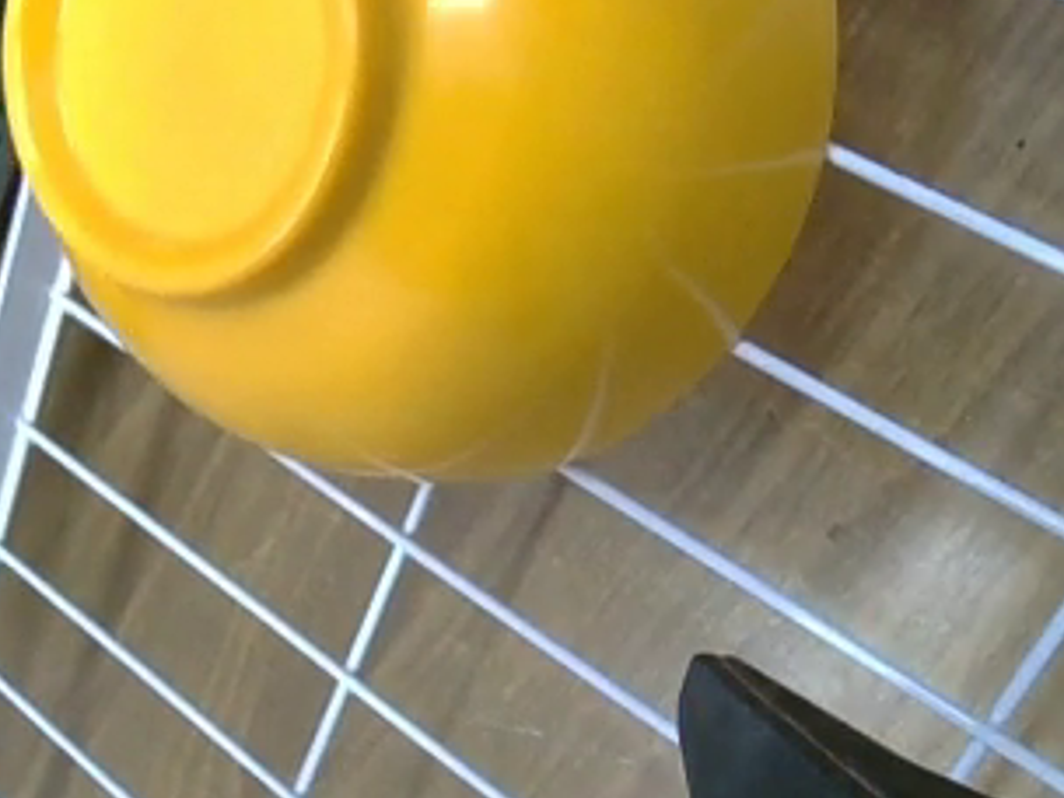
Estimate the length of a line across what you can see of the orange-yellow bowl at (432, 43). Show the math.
True size ≈ 9.9 cm
Opposite edges: (5, 70), (834, 70)
Apparent size = 834 - 5 = 829 px
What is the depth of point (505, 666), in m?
0.262
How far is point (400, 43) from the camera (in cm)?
13.9
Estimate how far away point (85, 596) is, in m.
0.327
